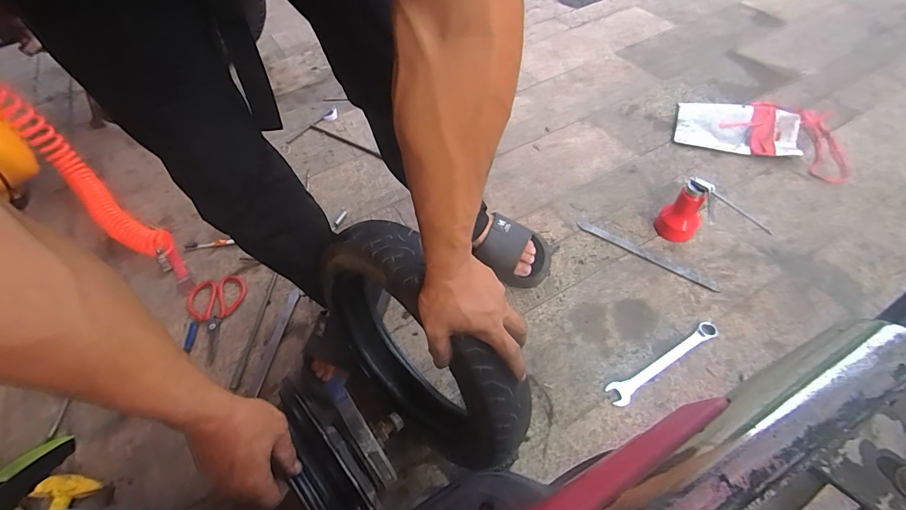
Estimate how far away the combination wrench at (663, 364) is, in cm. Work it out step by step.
Edges: (612, 402), (713, 323)
Physical span parallel to the image plane ≈ 22.7 cm
Apparent span = √((713 − 612)² + (402 − 323)²) = 128 px
Focal length ≈ 420 px
Depth = focal length × physical span ÷ apparent span = 420 × 22.7 ÷ 128 = 74.5 cm
